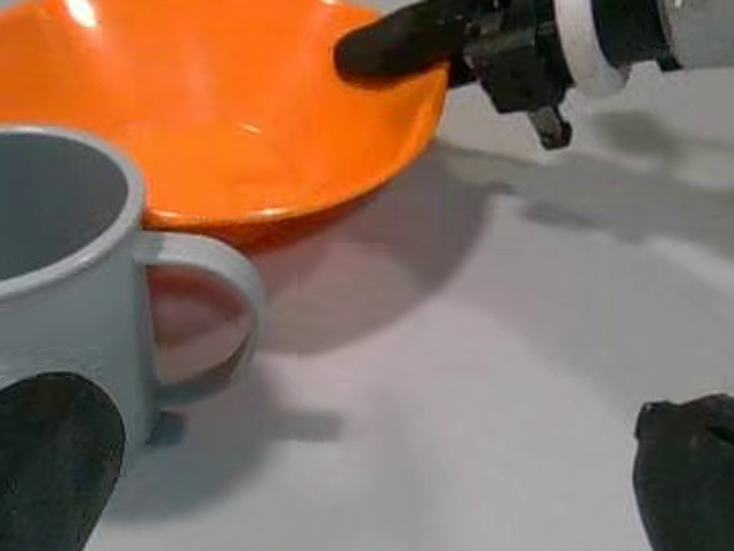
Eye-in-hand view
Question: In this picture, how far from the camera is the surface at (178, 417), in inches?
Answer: 10.4 inches.

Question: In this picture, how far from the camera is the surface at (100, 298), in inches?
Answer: 8.0 inches.

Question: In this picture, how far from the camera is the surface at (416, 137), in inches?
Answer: 12.3 inches.

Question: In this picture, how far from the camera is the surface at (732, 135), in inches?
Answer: 17.1 inches.

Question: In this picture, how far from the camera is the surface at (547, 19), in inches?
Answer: 12.3 inches.

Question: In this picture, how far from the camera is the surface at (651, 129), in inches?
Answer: 17.2 inches.

